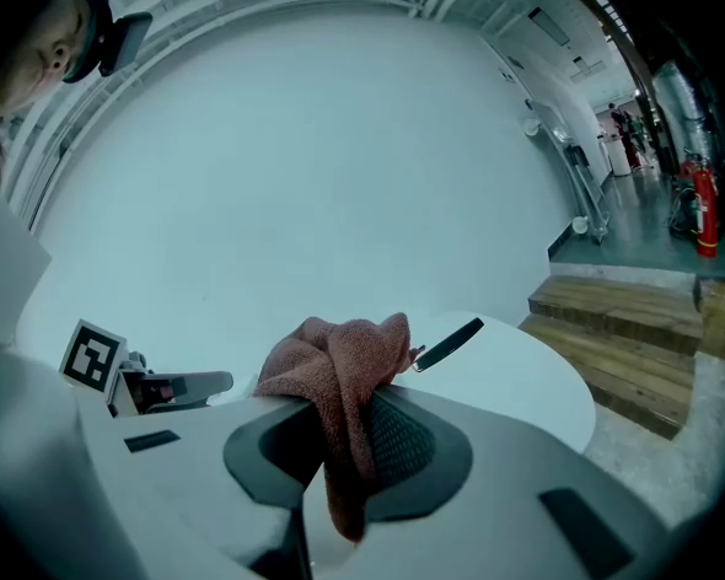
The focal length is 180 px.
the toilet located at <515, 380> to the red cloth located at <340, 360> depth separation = 11.2 in.
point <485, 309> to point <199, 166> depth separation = 15.3 in.
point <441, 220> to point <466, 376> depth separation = 12.0 in.
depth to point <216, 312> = 23.6 in.
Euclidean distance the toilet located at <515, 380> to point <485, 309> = 23.1 in.
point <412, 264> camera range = 29.8 in.
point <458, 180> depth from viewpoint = 30.2 in.
